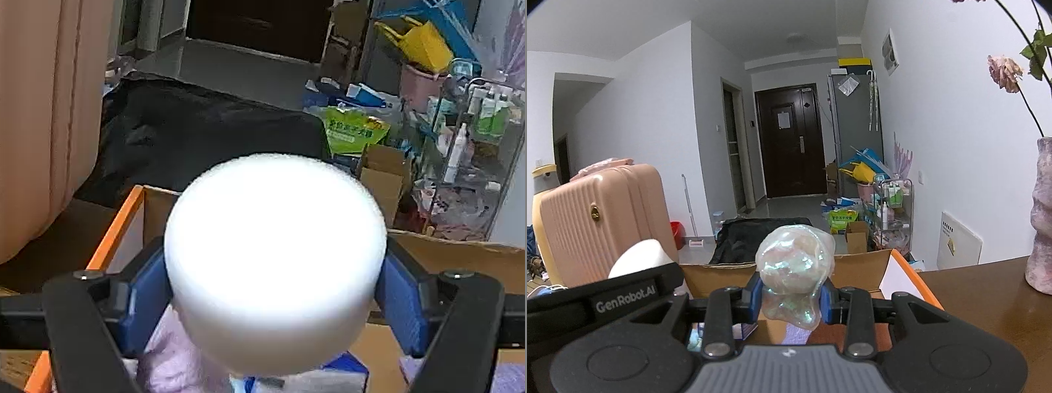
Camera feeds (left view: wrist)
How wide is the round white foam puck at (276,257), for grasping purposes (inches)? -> 2.1 in
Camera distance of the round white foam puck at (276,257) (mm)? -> 125 mm
